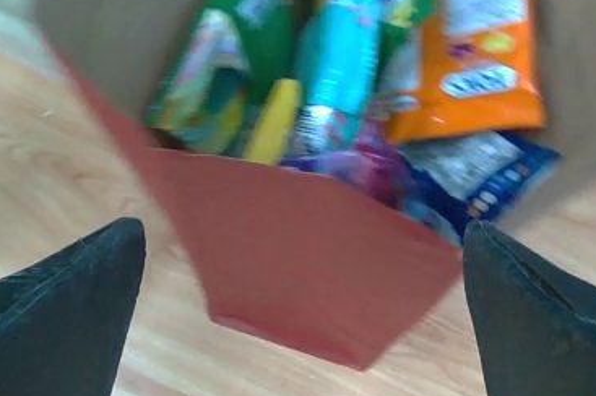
To place the orange packet located at column 479, row 36 at the green packet located at column 221, row 44, which direction across the image would it travel, left or right?
a) right
b) left
b
Is the teal packet located at column 341, row 60 hovering to the left of the claw?
a) No
b) Yes
a
With a forward move of 0.3 m, do the fingertips end up beyond where they'd be level with the green packet located at column 221, row 44?
a) No
b) Yes
b
